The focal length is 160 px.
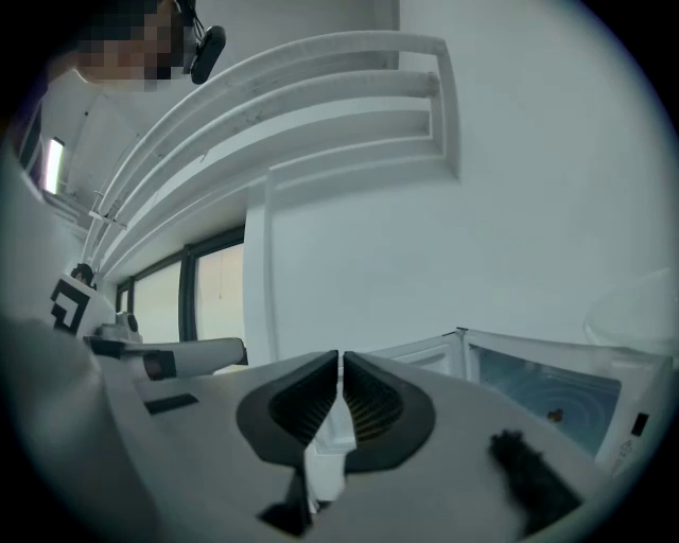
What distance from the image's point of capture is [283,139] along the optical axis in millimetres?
710

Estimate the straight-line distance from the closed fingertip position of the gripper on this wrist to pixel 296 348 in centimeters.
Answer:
53.8

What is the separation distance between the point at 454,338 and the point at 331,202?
65.8 cm

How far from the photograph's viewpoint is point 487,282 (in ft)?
1.614

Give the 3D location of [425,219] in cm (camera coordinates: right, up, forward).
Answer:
(34.3, 21.5, 58.8)

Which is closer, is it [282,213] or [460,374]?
[460,374]

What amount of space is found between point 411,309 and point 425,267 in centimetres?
16.2

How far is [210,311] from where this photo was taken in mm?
960

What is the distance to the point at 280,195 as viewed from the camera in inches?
28.87

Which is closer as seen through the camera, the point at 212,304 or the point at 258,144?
the point at 258,144

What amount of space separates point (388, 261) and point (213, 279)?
3.942 ft

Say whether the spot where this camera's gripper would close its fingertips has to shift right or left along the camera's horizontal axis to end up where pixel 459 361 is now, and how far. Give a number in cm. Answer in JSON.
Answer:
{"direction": "right", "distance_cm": 24.2}

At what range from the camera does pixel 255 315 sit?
1.869 feet

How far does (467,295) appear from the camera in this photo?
1.642 feet

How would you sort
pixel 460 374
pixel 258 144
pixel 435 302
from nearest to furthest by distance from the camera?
pixel 460 374 < pixel 435 302 < pixel 258 144

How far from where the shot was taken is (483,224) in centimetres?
52.7

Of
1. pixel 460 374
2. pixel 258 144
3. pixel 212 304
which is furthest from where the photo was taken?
pixel 212 304

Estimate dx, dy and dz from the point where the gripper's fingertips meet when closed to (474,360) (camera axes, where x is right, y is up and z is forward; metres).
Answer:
(0.274, -0.123, 0.135)

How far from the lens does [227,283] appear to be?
971 mm

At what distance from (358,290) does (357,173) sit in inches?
21.53

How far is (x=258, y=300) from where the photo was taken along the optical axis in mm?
579

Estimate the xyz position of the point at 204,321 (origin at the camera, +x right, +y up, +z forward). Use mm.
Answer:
(-1024, -374, 957)

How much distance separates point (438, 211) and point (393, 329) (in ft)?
1.669

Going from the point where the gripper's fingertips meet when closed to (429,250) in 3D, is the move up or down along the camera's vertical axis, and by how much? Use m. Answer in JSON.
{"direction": "up", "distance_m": 0.133}

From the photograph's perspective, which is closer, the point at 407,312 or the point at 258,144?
the point at 407,312

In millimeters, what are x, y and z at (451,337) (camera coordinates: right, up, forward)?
(214, -128, 263)

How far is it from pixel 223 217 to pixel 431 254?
1245 millimetres
